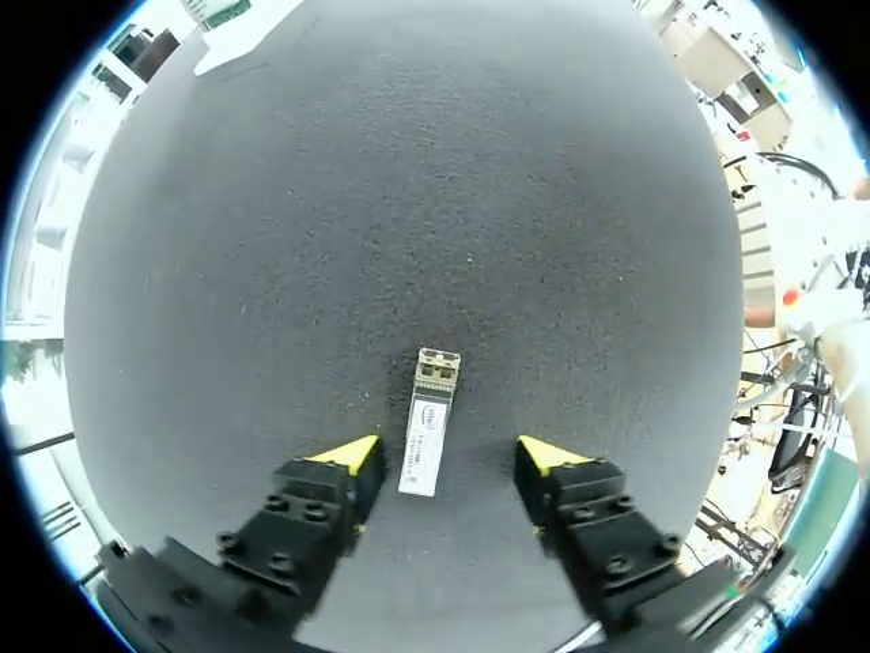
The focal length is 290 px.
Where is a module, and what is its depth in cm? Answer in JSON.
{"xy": [430, 437], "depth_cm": 9.4}
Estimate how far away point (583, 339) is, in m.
0.105
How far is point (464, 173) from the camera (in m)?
0.103
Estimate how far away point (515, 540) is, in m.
0.104
